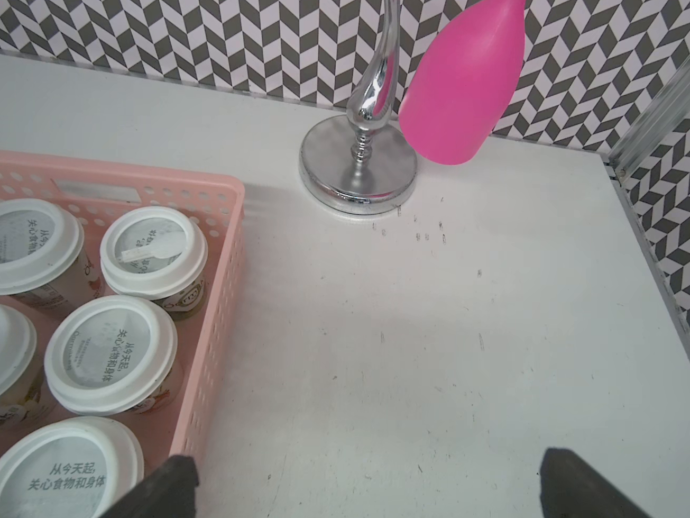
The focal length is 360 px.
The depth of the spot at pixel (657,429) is 33.1 cm.
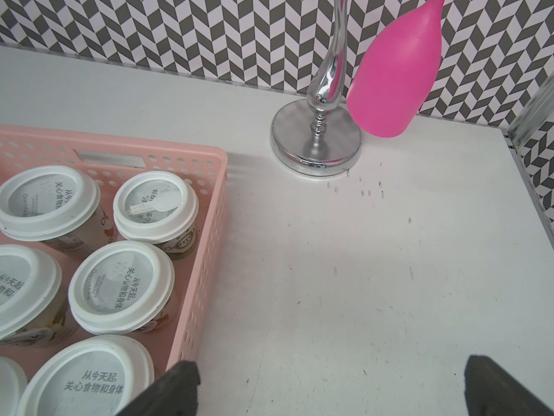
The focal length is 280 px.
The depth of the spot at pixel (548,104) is 46.4 cm.
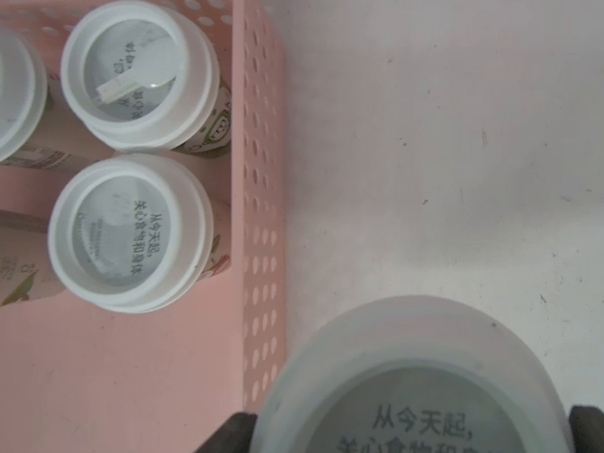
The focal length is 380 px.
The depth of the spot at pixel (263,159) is 22.3 cm.
